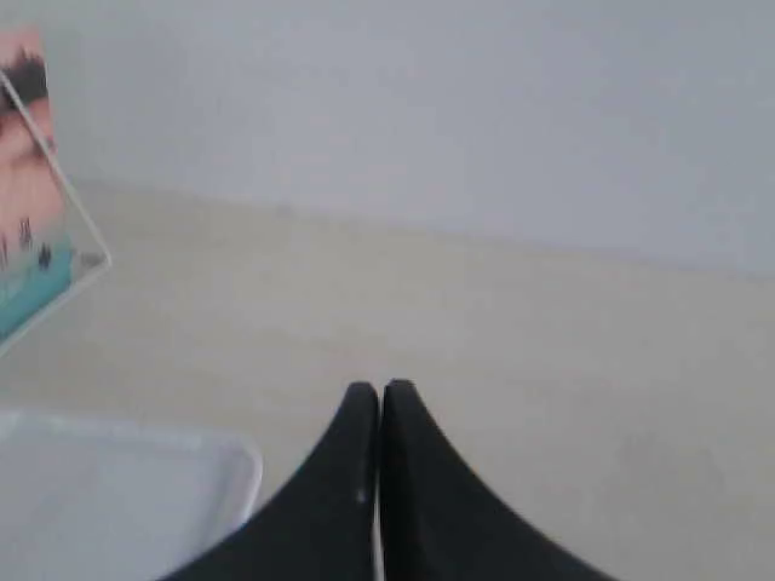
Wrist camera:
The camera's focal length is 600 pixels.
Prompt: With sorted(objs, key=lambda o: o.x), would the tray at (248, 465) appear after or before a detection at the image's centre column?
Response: before

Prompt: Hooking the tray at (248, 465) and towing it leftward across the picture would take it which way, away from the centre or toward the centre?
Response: away from the centre

